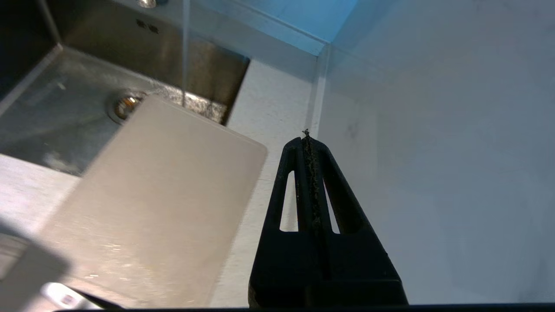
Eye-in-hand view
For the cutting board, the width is 24.8 cm.
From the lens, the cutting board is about 41.9 cm away.
